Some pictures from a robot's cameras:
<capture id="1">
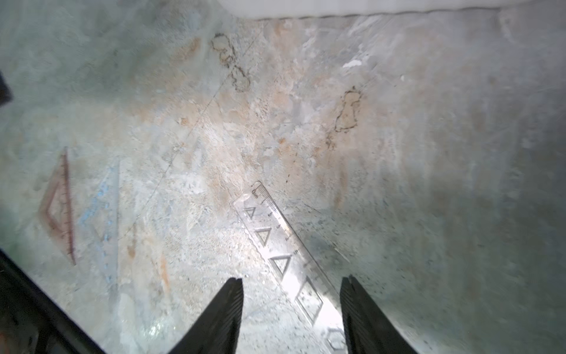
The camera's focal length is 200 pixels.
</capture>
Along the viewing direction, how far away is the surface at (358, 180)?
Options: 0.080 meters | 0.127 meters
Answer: 0.127 meters
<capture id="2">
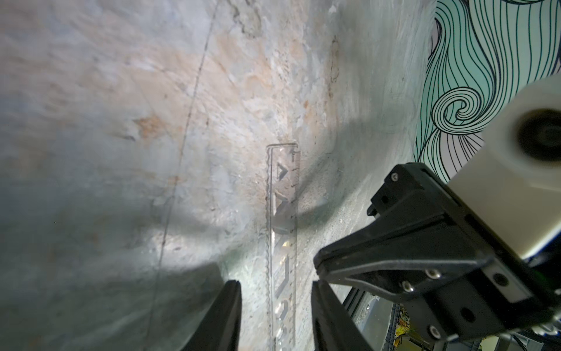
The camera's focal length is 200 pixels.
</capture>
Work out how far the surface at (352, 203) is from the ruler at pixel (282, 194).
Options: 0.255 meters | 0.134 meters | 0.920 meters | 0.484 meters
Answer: 0.134 meters
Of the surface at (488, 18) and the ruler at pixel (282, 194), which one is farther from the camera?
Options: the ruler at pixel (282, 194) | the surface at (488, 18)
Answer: the surface at (488, 18)
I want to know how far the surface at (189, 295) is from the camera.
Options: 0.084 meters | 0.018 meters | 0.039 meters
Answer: 0.084 meters
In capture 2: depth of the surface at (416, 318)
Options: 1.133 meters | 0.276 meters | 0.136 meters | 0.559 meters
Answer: 0.136 meters
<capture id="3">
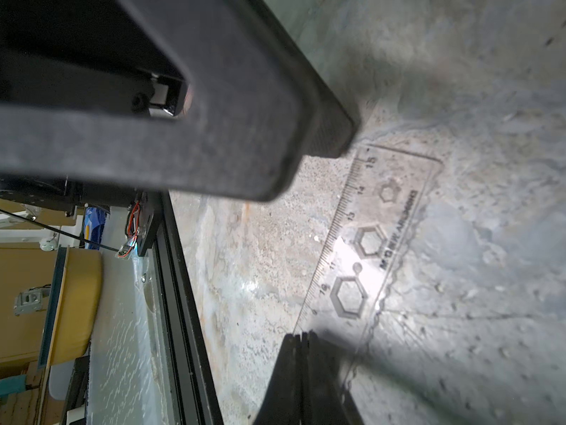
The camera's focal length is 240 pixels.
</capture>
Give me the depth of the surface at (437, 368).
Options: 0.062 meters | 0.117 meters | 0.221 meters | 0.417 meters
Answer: 0.062 meters
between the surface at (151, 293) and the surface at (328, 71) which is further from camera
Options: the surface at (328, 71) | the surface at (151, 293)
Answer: the surface at (151, 293)
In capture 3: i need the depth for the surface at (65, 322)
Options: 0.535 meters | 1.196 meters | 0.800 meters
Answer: 0.535 meters
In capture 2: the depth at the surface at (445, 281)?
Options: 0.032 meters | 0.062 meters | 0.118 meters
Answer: 0.118 meters
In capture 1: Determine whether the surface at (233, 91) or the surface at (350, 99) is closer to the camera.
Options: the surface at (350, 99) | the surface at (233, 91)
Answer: the surface at (350, 99)
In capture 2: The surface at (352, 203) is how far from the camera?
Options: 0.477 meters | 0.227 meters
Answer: 0.227 meters
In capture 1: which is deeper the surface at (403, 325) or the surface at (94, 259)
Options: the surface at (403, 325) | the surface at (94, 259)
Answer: the surface at (94, 259)
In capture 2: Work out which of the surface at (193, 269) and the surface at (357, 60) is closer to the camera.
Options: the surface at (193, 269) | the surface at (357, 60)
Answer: the surface at (193, 269)
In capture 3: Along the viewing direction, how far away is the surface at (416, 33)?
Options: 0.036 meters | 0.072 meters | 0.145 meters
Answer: 0.072 meters
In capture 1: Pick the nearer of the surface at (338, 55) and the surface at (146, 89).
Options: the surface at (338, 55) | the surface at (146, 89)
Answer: the surface at (338, 55)
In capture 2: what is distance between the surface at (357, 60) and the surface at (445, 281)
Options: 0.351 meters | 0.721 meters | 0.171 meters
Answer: 0.171 meters
